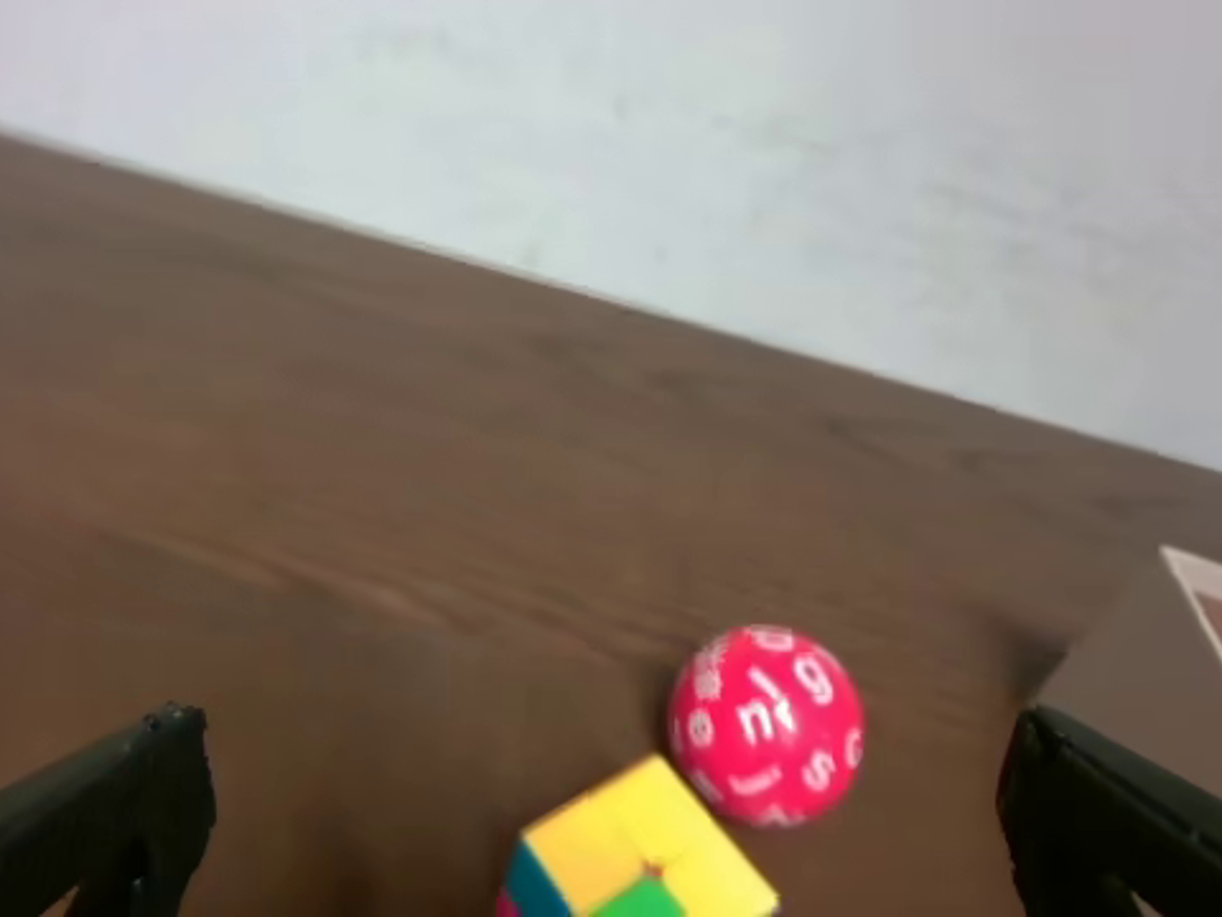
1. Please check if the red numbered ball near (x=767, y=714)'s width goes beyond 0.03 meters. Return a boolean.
true
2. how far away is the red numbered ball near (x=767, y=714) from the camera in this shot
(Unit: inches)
10 inches
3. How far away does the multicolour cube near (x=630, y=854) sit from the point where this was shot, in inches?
8 inches
